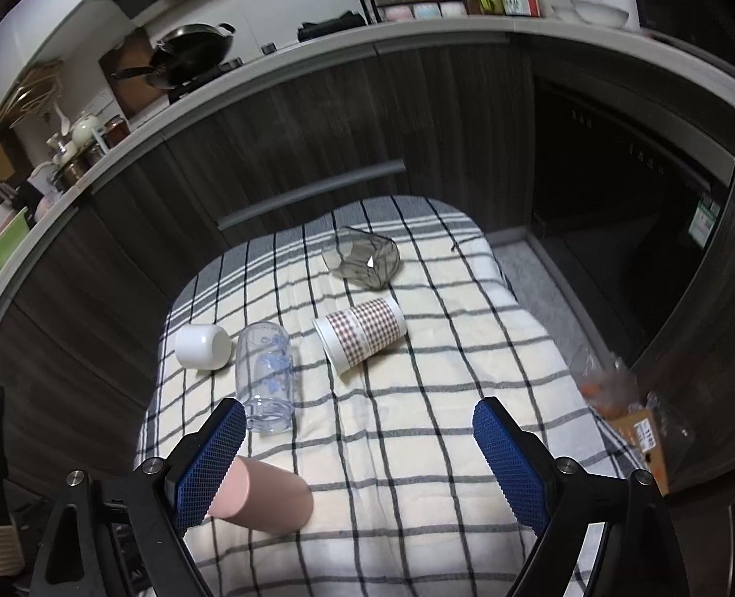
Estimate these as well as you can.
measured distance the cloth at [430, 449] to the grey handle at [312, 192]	73.9 cm
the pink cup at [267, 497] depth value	19.6 cm
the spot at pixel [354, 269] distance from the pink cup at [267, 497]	32.7 cm
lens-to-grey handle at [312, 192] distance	82.4 cm
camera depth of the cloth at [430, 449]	27.1 cm
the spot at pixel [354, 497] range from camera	25.3 cm
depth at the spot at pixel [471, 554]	19.1 cm
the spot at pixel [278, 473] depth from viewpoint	23.2 cm
